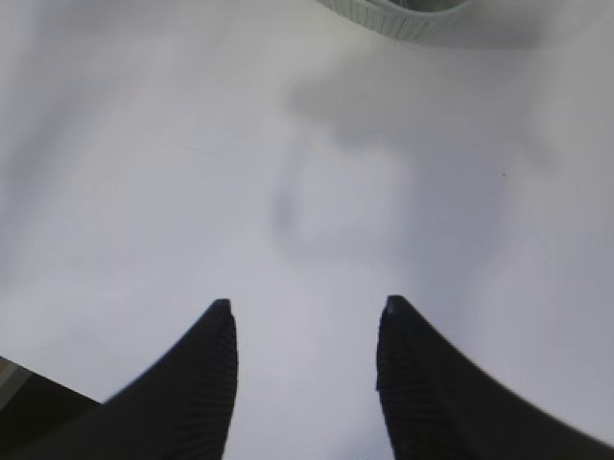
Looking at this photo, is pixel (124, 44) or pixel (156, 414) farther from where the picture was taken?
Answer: pixel (124, 44)
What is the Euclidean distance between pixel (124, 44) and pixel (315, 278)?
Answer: approx. 224 millimetres
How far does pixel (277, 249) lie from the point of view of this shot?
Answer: approx. 349 millimetres
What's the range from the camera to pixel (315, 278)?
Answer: approx. 348 millimetres
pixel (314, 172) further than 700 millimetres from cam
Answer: nope
